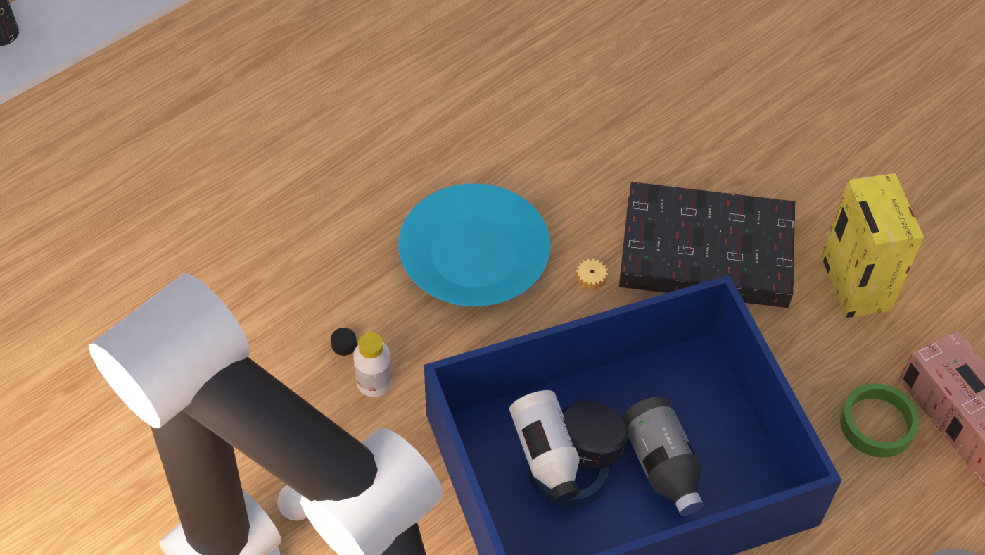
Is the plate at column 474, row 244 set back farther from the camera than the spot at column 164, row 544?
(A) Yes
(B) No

(A)

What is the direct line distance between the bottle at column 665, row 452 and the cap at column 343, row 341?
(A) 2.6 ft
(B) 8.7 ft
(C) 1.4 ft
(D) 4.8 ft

(C)

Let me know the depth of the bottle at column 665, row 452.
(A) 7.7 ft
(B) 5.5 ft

(B)

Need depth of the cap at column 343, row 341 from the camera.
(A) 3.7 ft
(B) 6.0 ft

(B)

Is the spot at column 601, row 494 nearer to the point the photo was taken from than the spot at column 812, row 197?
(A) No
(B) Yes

(B)

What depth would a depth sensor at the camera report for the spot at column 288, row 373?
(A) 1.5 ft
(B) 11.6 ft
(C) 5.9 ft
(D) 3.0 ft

(C)

